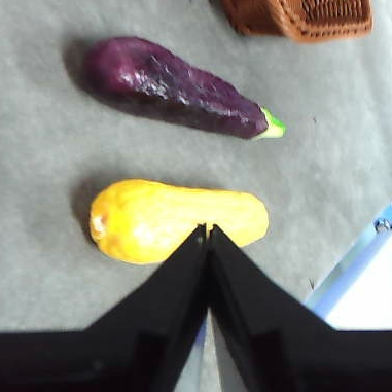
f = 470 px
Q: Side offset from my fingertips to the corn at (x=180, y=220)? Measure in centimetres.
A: Something like 1.4 cm left.
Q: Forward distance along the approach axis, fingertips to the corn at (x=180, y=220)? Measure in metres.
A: 0.101 m or so.
